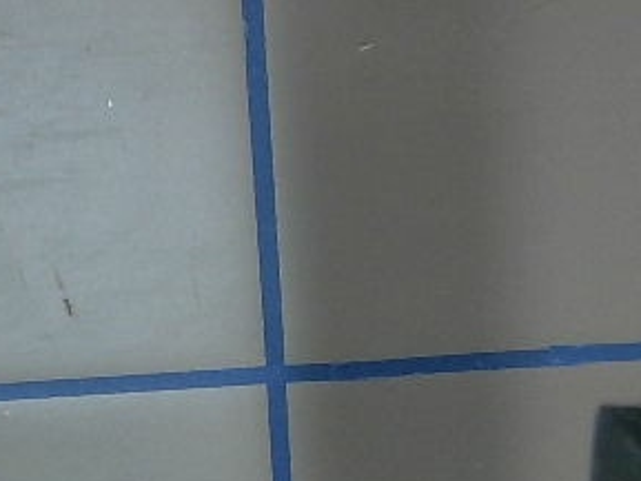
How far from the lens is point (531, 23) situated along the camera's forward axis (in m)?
0.479

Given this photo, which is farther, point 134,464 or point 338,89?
point 134,464

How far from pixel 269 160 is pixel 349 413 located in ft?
0.455

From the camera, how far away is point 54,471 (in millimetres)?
535

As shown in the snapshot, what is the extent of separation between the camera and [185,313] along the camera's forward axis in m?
0.512

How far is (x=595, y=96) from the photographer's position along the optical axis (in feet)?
1.618

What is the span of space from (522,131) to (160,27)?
175 mm

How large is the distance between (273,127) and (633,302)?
0.197 m

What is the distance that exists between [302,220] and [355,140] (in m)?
0.046

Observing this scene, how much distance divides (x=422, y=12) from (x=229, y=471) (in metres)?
0.251

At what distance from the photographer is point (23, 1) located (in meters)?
0.455

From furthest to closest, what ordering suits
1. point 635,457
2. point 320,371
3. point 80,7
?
point 320,371 → point 80,7 → point 635,457

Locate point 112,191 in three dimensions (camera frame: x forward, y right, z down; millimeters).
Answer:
(488, -99, -23)

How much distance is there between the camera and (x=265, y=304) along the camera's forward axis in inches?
20.23

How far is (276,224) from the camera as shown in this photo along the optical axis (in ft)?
1.642

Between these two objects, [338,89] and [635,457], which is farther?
[338,89]

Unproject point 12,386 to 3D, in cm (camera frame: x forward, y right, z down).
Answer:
(51.8, -15.6, 7.4)

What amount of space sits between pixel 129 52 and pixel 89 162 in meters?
0.057

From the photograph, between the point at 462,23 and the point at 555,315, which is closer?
the point at 462,23

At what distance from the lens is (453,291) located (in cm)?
52.0

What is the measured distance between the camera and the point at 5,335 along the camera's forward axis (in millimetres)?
508

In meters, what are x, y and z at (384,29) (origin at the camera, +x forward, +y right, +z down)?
(0.474, 0.029, -0.096)

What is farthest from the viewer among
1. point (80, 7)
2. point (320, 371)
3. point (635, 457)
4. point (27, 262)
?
point (320, 371)
